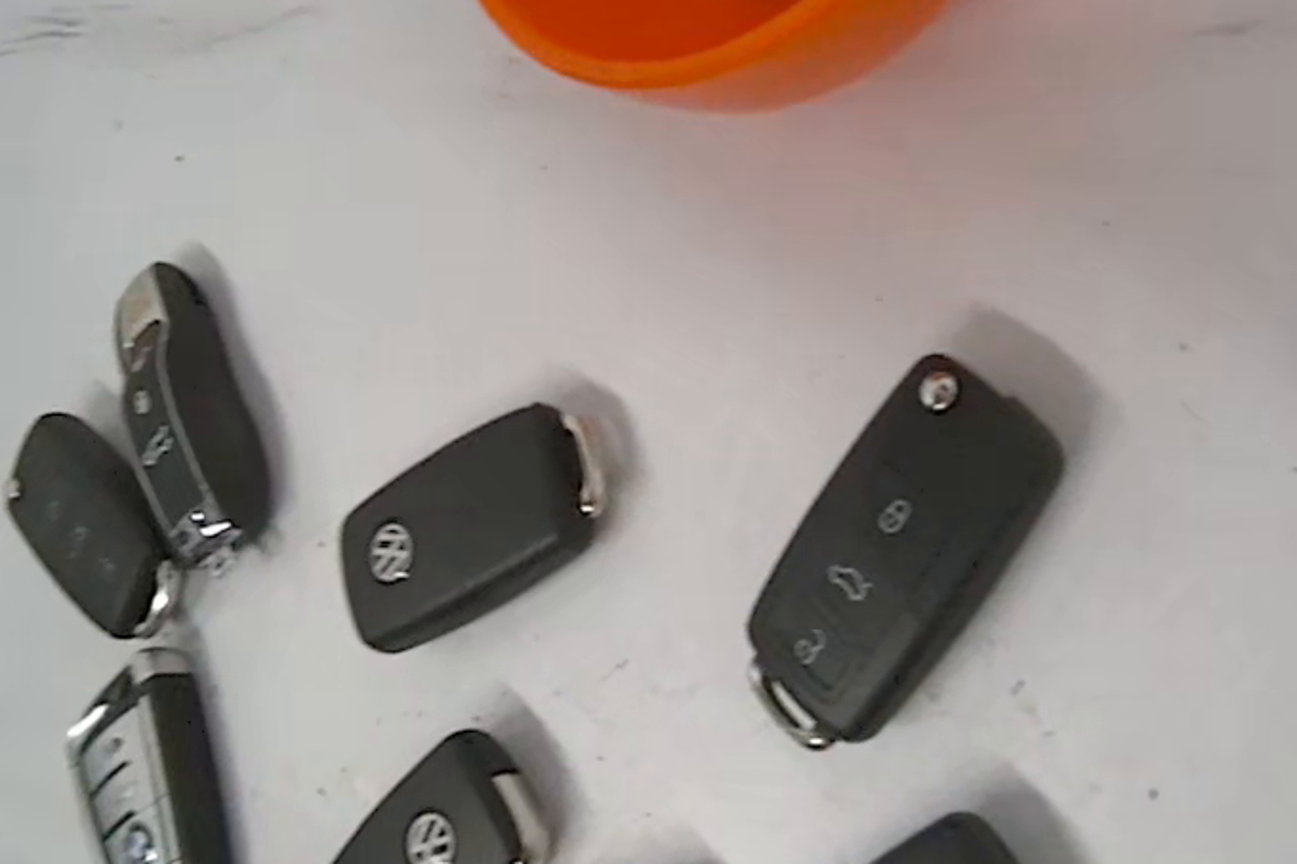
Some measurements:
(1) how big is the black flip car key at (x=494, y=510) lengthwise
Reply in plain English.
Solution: I'd put the black flip car key at (x=494, y=510) at 2.5 in.
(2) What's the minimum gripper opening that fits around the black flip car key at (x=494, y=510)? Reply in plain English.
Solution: Somewhere near 1.4 in.
